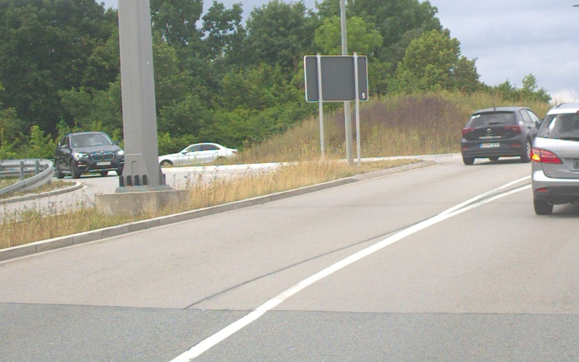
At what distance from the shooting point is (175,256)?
1752 cm

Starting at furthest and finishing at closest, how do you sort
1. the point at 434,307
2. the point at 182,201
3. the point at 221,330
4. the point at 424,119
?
the point at 424,119 > the point at 182,201 > the point at 434,307 > the point at 221,330

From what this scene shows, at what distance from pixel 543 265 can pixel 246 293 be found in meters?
3.57

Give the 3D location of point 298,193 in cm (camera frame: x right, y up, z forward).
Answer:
(17, -22, 2835)

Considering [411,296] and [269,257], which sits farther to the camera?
[269,257]

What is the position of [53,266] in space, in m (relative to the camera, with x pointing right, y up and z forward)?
(-2.49, -0.89, 16.51)

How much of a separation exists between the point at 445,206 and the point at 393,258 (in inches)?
334

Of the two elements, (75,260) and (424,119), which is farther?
(424,119)

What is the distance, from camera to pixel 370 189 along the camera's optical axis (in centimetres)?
3031

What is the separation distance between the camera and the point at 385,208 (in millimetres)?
24828

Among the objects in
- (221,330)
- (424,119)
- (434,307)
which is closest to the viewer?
(221,330)

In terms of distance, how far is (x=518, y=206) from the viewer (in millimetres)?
24834

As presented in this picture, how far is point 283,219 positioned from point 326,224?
1176 mm

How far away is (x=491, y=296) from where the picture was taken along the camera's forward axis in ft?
44.6

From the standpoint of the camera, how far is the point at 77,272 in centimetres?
1590

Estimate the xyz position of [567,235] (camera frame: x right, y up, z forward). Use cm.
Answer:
(347, -67, 1938)

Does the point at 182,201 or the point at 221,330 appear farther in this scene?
the point at 182,201

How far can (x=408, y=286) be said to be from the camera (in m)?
14.4

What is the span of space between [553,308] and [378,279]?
2.62 meters

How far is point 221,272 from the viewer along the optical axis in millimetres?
15896

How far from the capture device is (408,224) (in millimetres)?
21626

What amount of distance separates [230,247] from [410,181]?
14427 mm

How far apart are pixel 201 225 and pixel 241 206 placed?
305 centimetres
